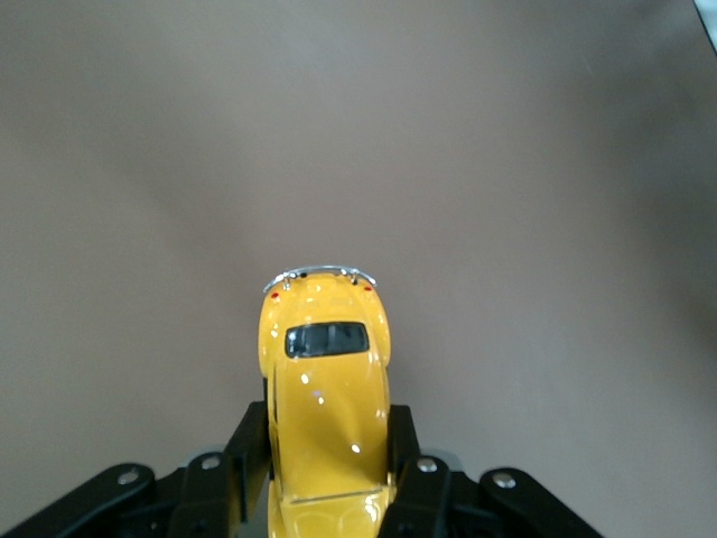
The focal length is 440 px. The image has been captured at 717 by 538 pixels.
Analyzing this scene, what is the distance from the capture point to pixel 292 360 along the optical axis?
142 mm

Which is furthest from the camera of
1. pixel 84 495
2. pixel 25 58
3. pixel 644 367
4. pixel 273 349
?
pixel 644 367

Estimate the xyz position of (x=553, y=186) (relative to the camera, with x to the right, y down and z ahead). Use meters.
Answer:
(0.148, -0.065, 0.332)

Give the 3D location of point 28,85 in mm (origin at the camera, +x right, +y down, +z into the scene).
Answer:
(-229, -128, 296)

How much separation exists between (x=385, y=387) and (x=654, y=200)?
0.308 m

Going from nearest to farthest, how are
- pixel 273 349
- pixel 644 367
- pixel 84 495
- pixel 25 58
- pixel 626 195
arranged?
1. pixel 84 495
2. pixel 273 349
3. pixel 25 58
4. pixel 626 195
5. pixel 644 367

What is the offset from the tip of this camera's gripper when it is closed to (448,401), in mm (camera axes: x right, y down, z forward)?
(84, 50, 199)

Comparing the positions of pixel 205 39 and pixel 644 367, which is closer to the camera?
pixel 205 39

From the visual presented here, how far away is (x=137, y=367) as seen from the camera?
34.1cm

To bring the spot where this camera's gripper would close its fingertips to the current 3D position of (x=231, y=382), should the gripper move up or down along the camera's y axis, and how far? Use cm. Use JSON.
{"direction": "down", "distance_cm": 3.0}

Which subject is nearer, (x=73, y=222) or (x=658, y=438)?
(x=73, y=222)

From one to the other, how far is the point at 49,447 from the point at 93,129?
0.844ft

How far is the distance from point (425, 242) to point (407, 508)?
255 mm

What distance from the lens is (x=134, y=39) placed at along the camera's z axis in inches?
11.59

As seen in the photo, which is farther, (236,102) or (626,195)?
(626,195)

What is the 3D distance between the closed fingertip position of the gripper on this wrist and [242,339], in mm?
196

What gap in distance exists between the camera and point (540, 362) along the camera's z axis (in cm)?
36.1

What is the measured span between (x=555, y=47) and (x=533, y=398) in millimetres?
276

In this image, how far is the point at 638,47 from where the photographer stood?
31.5cm

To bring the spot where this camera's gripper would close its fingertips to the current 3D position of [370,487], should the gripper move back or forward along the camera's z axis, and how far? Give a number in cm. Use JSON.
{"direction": "back", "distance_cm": 2.2}

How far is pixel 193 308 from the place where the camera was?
0.334 meters

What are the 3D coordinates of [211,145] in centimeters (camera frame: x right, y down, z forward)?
(-10.8, -9.1, 31.1)

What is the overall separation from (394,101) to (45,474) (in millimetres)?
410

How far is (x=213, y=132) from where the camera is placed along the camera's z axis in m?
0.310

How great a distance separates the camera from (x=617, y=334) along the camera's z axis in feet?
1.180

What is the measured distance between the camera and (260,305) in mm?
337

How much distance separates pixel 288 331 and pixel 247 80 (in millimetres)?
228
